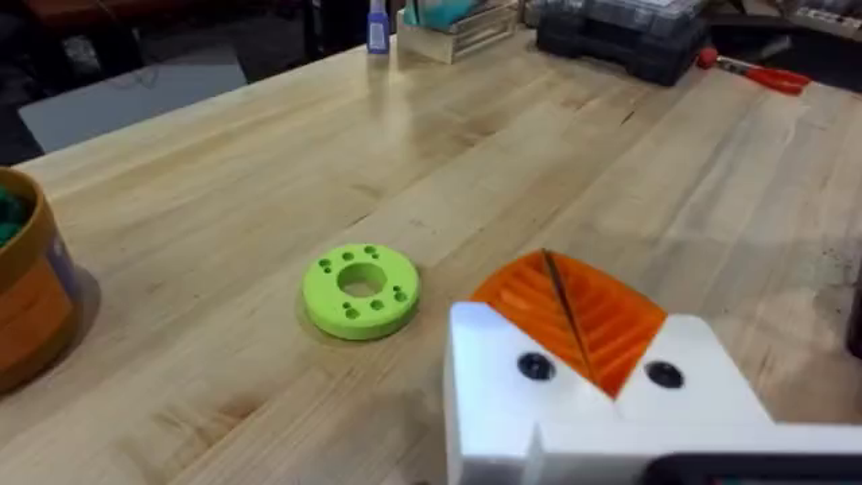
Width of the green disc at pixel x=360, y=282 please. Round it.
About 9 centimetres.
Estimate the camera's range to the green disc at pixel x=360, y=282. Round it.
The green disc at pixel x=360, y=282 sits about 40 centimetres away.
